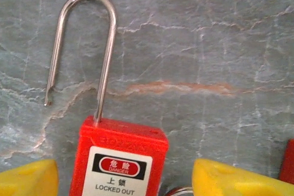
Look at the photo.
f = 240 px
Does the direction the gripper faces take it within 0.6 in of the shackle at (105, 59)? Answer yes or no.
no
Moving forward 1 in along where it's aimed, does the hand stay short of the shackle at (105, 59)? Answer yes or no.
yes
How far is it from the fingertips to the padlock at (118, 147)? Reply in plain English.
From the fingertips, the distance to the padlock at (118, 147) comes to 10 mm.
